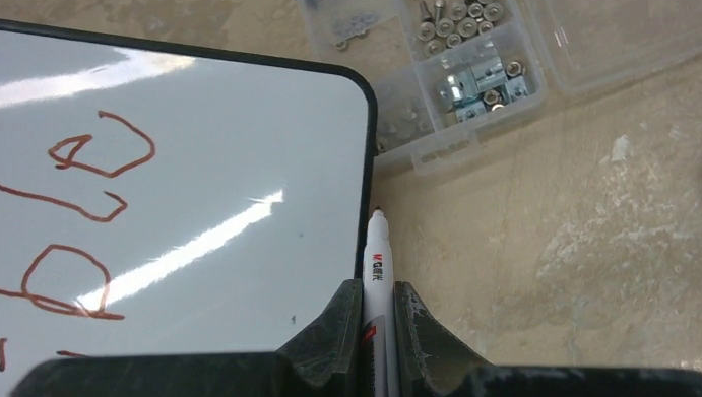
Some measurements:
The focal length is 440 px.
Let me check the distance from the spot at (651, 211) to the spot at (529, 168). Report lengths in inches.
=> 3 in
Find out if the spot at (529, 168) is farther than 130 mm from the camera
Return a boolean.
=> true
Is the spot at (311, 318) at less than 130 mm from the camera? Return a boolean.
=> false
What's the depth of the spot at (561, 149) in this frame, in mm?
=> 268 mm
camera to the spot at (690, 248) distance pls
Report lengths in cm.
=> 23 cm
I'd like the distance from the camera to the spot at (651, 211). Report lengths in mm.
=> 243 mm
